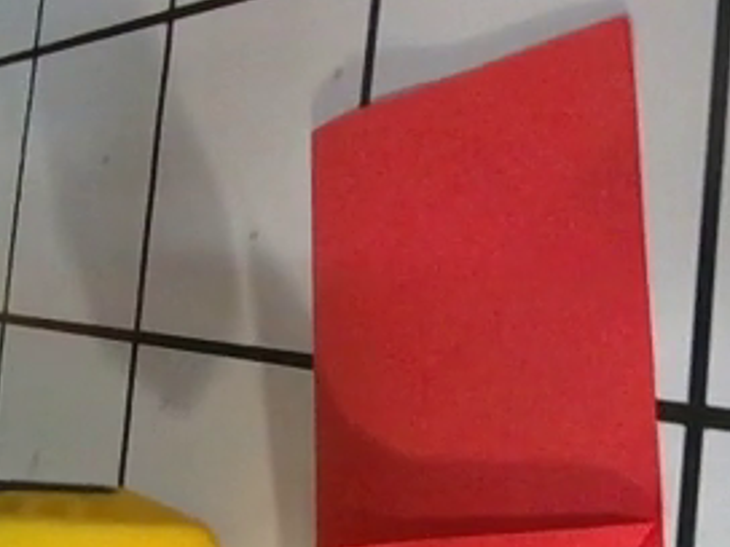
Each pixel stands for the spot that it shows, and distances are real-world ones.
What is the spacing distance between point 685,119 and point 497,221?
4.8cm

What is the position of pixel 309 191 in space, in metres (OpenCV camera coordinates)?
(-0.013, -0.021, 0.273)

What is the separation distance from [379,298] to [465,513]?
5.5cm

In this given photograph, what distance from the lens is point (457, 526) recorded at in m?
0.221

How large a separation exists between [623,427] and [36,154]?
0.923 ft

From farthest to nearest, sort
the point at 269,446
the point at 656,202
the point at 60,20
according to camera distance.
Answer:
the point at 60,20 > the point at 269,446 > the point at 656,202

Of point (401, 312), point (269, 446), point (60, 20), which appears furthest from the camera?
point (60, 20)

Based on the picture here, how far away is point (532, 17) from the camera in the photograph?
0.720 feet

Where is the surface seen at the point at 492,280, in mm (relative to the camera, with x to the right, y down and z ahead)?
(27, 1, 221)

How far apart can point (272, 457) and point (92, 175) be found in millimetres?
141

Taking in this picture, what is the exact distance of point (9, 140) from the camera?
1.400 ft

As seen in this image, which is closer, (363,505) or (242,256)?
(363,505)

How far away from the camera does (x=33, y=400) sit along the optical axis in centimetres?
38.6

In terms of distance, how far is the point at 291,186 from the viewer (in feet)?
0.918

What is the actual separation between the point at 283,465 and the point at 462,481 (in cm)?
6.4

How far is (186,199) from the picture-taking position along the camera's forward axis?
0.320m

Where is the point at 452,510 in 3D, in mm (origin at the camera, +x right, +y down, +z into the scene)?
(19, 50, 223)

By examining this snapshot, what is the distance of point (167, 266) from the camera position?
1.063 ft

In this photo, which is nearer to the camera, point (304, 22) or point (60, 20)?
point (304, 22)

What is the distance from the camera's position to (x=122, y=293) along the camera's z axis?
344 millimetres

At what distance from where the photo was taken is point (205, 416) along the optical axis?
0.986 ft

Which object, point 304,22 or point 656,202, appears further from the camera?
point 304,22

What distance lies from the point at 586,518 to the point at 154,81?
0.687 ft
